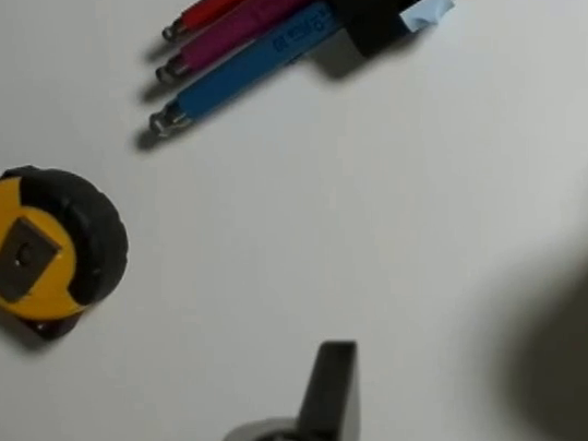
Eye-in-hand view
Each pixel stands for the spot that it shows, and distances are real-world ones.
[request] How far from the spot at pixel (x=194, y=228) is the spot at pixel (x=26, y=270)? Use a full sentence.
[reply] As the crow flies, the spot at pixel (x=26, y=270) to the spot at pixel (x=194, y=228) is 74mm.
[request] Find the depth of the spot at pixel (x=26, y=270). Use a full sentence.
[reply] Looking through the camera, the spot at pixel (x=26, y=270) is about 377mm away.
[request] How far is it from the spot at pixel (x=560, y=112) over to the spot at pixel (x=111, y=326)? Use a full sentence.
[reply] Measured point to point, the spot at pixel (x=560, y=112) and the spot at pixel (x=111, y=326) are 237mm apart.
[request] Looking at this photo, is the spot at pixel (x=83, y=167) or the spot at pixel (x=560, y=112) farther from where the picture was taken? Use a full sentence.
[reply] Checking the spot at pixel (x=83, y=167) against the spot at pixel (x=560, y=112), the farther from the camera turns out to be the spot at pixel (x=83, y=167).
